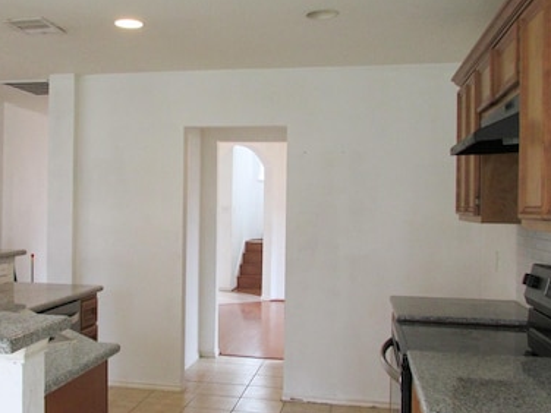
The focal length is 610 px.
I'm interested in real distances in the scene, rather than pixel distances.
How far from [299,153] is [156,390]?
6.96 ft

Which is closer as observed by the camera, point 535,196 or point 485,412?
point 485,412

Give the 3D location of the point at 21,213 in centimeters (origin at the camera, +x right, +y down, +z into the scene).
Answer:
(-284, 7, 658)

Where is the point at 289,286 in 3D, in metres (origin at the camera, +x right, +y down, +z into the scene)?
(0.09, 0.59, 4.55)

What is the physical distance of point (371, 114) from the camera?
4.47 metres

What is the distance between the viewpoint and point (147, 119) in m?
4.69

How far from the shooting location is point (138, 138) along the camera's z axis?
4691mm

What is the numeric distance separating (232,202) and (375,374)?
238 inches

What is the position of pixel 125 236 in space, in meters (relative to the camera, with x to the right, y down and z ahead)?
(-1.18, 0.24, 4.71)

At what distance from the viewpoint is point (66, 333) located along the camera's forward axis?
2.47 metres

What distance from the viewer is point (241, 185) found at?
1187 cm

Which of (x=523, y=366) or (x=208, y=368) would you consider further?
(x=208, y=368)

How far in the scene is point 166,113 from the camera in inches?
184

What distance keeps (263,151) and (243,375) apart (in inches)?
197

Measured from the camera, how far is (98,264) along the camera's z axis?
15.5 ft

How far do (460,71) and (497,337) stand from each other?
138 centimetres

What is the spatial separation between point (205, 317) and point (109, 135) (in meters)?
2.02

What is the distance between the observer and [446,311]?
3.09m

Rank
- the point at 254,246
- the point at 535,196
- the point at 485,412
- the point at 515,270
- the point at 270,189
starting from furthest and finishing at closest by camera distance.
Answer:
the point at 254,246 → the point at 270,189 → the point at 515,270 → the point at 535,196 → the point at 485,412

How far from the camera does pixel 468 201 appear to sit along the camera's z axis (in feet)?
10.5

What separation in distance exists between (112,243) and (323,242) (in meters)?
1.64

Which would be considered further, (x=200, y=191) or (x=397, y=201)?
(x=200, y=191)

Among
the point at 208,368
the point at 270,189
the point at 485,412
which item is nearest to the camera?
the point at 485,412
